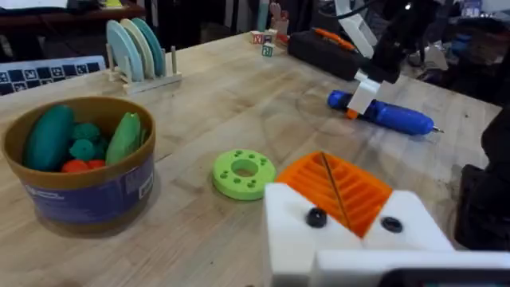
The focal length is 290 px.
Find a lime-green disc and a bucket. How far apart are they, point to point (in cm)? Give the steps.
Lime-green disc: at (243, 168), depth: about 41.9 cm
Bucket: at (91, 200), depth: about 27.0 cm
Difference in the image plane: about 13.8 cm
Depth difference = 41.9 - 27.0 = 14.9 cm
Distance = sqrt(difference in the image plane^2 + depth difference^2) = sqrt(13.8^2 + 14.9^2) = 20.3 cm
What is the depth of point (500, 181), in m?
0.35
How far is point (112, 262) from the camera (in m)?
0.29
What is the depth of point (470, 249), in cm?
36.0
